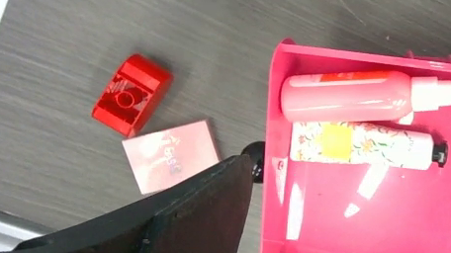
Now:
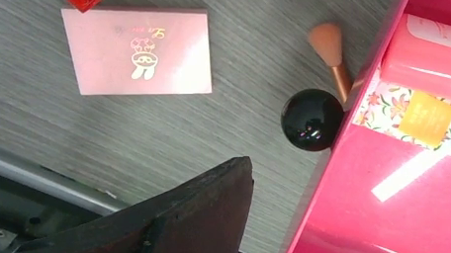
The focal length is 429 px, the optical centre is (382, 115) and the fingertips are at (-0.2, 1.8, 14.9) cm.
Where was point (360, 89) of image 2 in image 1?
[274, 134]
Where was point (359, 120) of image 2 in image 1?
[297, 157]
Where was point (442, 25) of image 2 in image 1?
[315, 75]
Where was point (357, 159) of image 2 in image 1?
[307, 186]
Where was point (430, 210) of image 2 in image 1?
[376, 214]
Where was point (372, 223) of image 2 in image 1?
[337, 236]
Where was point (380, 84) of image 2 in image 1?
[302, 128]
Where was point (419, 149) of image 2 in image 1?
[346, 167]
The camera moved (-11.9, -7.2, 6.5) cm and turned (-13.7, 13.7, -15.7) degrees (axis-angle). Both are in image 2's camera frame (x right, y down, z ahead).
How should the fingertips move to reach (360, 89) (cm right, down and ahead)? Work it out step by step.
Match in image 1: (274, 134)
Lens distortion: small
Without the rotation = (274, 134) rotated by (13.7, -13.7, 15.7) degrees = (165, -22)
Disparity in x = 165 − 360 = -195 px
Pixels from centre = 165 − 382 = -217 px
Depth = (focal length × move right − pixels from centre × move ahead) ÷ disparity = (429 × (-11.9) − (-217) × 6.5) ÷ (-195) = (-5105.1 − (-1410.5)) ÷ (-195) = -3694.6 ÷ (-195) = 18.9 cm
Right of the camera = (x − centre x) × depth ÷ focal length = (360 − 382) × 18.9 ÷ 429 = -1.0 cm
Down from the camera = (y − centre y) × depth ÷ focal length = (89 − 115) × 18.9 ÷ 429 = -1.1 cm
From the fingertips = (right, down, depth) − fingertips = (-1.0, -1.1, 18.9) − (-0.2, 1.8, 14.9) = (-0.8, -2.9, 4.0) cm
Between the fingers? no
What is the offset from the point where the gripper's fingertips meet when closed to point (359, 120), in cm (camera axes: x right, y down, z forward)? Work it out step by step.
Match in image 1: (297, 157)
Lens distortion: small
Without the rotation = (297, 157) rotated by (13.7, -13.7, 15.7) degrees = (187, 12)
Disparity in x = 187 − 359 = -172 px
Pixels from centre = 187 − 382 = -195 px
Depth = (focal length × move right − pixels from centre × move ahead) ÷ disparity = (429 × (-11.9) − (-195) × 6.5) ÷ (-172) = (-5105.1 − (-1267.5)) ÷ (-172) = -3837.6 ÷ (-172) = 22.3 cm
Right of the camera = (x − centre x) × depth ÷ focal length = (359 − 382) × 22.3 ÷ 429 = -1.2 cm
Down from the camera = (y − centre y) × depth ÷ focal length = (120 − 115) × 22.3 ÷ 429 = 0.3 cm
From the fingertips = (right, down, depth) − fingertips = (-1.2, 0.3, 22.3) − (-0.2, 1.8, 14.9) = (-1.0, -1.5, 7.4) cm
Between the fingers? no
